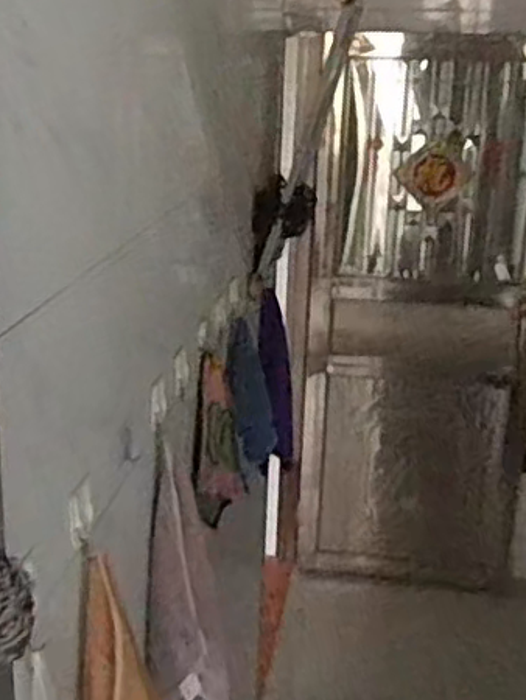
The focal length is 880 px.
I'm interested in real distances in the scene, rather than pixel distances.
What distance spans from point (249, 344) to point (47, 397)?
105.7cm

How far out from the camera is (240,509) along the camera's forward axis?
8.256ft

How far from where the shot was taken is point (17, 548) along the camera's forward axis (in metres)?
0.791

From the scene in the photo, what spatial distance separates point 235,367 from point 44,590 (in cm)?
96.4

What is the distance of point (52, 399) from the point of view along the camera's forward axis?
0.836 m

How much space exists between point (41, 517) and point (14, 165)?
335 millimetres

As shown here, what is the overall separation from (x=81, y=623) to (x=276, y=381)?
1.089 m

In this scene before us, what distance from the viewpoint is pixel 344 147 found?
290.1 cm

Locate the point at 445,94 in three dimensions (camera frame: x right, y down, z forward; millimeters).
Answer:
(577, -823, 2795)

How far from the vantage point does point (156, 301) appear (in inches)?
46.51

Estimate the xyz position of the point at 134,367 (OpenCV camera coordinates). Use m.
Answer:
(-0.164, 0.020, 1.106)

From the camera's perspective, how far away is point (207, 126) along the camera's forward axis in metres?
1.616

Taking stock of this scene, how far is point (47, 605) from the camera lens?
884 mm

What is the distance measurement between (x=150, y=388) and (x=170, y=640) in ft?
1.236

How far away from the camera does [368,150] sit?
2.856 m

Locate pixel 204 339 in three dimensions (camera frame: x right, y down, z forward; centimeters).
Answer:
(-10.4, -2.1, 151.1)

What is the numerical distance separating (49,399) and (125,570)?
47.7 centimetres

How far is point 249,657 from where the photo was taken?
8.795ft
